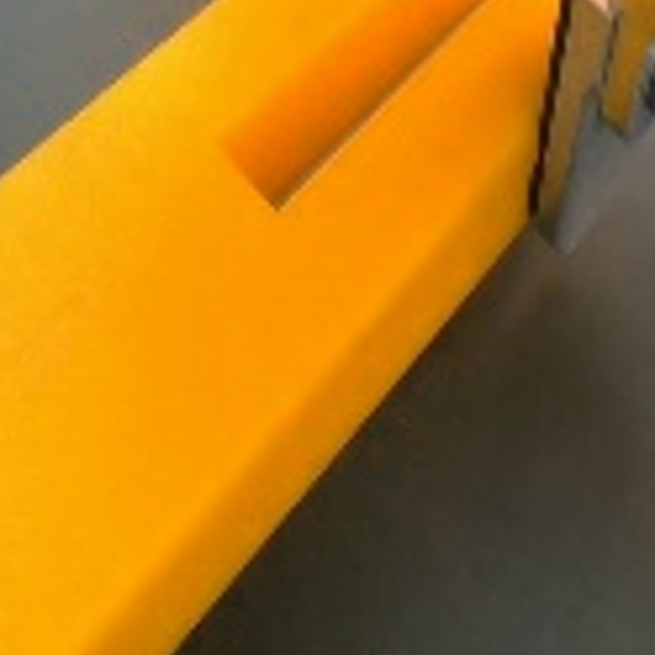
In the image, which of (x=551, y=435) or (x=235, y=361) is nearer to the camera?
(x=235, y=361)

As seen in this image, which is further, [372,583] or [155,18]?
[155,18]

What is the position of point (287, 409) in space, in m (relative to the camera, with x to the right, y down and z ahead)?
(-0.005, 0.007, 0.101)

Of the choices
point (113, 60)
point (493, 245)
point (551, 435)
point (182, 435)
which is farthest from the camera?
point (113, 60)

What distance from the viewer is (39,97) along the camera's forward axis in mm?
191

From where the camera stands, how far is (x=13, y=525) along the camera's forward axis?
0.314ft

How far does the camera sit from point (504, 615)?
13.5 centimetres

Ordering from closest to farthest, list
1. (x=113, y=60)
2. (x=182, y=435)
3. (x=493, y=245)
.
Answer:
(x=182, y=435) < (x=493, y=245) < (x=113, y=60)

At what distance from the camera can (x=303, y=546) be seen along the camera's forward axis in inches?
5.60

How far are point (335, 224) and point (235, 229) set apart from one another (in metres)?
0.013

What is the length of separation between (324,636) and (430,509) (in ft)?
0.078

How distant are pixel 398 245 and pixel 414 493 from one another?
4.6 cm

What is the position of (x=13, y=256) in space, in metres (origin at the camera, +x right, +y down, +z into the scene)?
(-0.040, -0.007, 0.110)

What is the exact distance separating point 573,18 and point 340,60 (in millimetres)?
40

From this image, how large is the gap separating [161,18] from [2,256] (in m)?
0.103

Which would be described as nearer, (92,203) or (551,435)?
(92,203)

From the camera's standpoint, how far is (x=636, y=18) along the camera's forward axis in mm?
99

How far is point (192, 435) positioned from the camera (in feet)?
0.327

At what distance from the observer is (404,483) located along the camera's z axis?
0.146 m

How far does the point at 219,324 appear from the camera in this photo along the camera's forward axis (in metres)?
0.106

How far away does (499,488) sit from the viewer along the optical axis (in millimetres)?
144

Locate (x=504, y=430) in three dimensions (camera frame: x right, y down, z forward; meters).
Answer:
(0.032, 0.014, 0.149)
